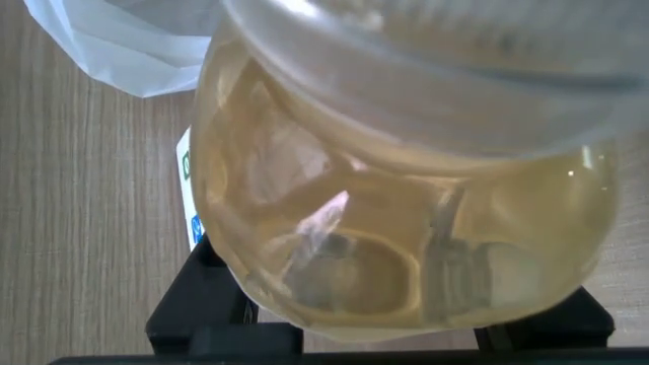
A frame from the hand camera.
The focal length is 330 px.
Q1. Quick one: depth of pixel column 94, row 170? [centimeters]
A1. 21.4 centimetres.

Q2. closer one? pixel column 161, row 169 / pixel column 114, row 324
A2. Pixel column 114, row 324.

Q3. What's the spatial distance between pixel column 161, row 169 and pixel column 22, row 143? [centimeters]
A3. 7.8 centimetres.

